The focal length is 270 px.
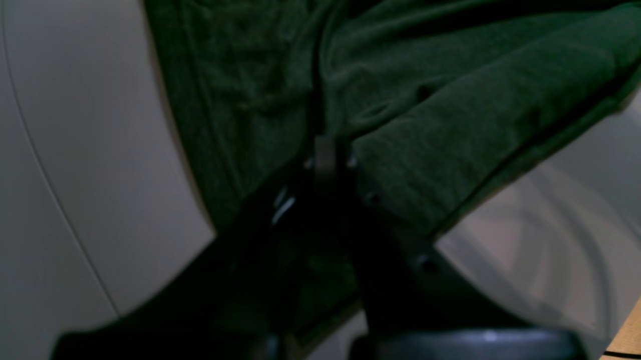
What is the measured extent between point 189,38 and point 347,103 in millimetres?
111

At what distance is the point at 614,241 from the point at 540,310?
8.0 cm

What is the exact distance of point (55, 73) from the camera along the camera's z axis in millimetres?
159

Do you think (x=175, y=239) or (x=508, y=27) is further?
(x=508, y=27)

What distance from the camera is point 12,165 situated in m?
0.145

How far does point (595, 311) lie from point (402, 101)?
0.612ft

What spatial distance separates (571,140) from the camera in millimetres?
198

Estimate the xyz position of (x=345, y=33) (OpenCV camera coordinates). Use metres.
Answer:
(0.013, -0.101, 0.183)

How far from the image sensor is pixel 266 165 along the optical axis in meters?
0.158

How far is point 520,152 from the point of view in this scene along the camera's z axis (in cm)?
18.4

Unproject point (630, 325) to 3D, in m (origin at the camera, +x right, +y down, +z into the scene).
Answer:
(0.203, 0.095, 0.175)

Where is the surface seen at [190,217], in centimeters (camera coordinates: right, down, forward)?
(-7.6, 1.9, 15.2)

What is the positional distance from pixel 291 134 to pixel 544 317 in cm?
19.4

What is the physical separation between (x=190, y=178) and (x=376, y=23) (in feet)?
0.527

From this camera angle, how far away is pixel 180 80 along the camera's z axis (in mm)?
168

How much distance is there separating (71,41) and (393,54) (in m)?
0.204

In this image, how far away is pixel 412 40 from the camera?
19.2 cm

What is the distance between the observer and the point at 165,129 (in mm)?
161

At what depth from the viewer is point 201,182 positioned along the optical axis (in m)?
0.157

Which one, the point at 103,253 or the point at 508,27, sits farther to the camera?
the point at 508,27
